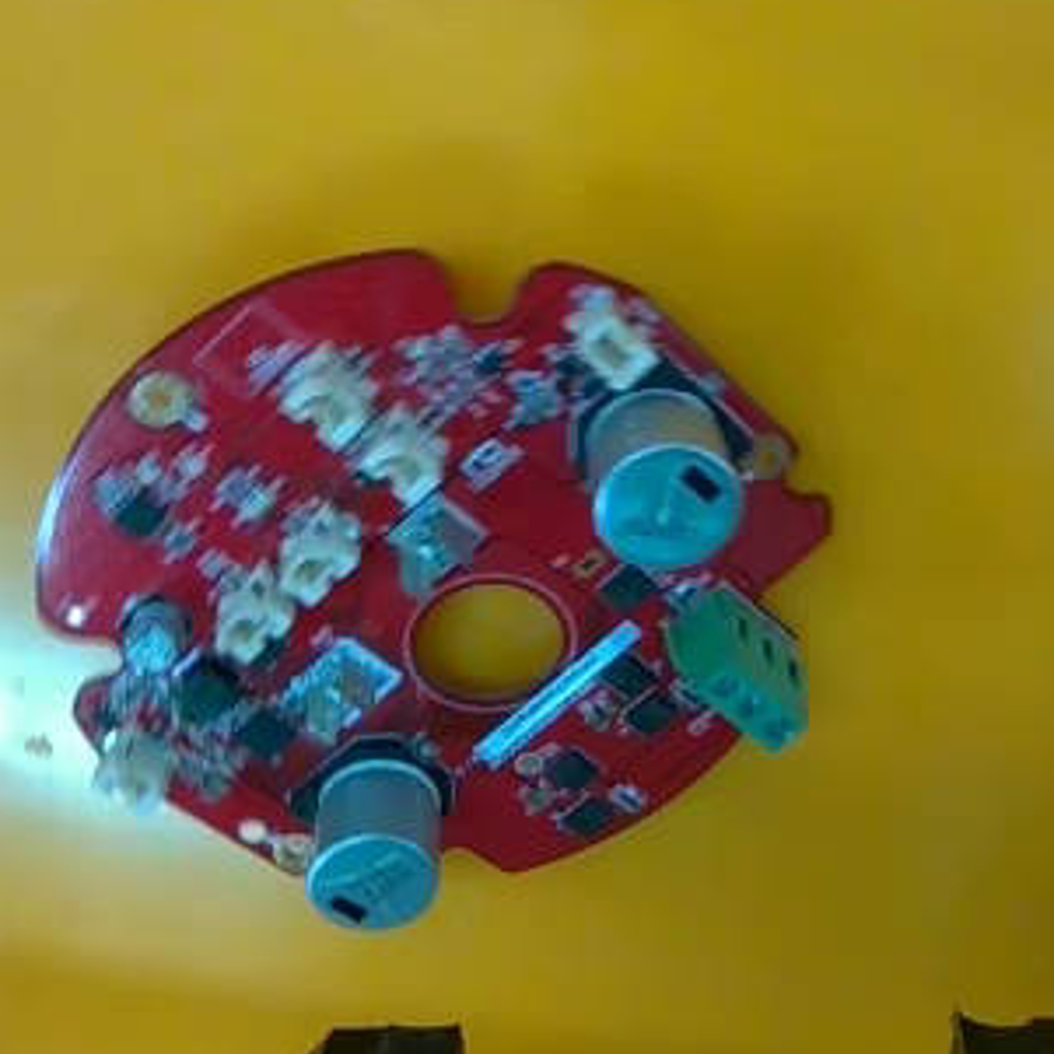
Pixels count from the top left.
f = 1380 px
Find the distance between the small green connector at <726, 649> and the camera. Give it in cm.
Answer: 16.5 centimetres.
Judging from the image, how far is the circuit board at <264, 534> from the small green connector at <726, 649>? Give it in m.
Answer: 0.056 metres.
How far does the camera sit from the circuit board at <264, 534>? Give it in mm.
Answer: 159 millimetres.
